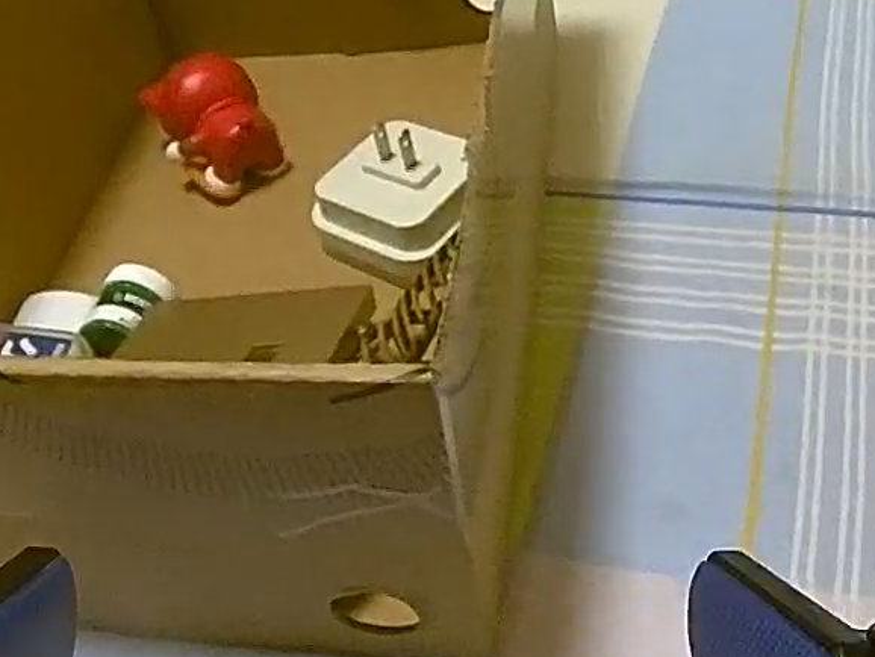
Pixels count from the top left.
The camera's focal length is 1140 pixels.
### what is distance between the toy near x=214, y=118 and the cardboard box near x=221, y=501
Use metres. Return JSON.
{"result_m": 0.252}

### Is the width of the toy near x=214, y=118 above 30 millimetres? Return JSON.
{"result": true}

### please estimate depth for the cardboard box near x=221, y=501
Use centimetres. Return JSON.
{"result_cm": 27.3}

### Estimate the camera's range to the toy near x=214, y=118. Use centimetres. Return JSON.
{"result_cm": 48.7}

